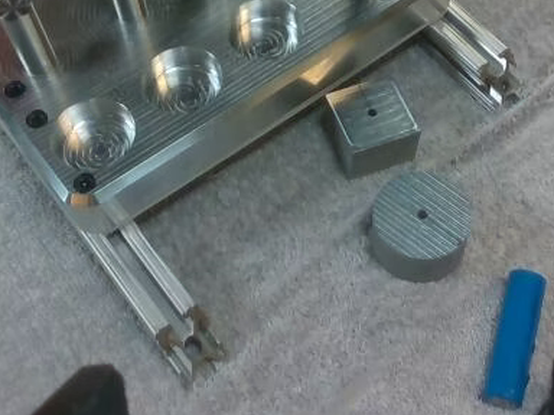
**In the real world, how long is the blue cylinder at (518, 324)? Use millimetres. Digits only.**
66

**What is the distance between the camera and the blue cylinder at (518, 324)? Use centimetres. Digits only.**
41.5

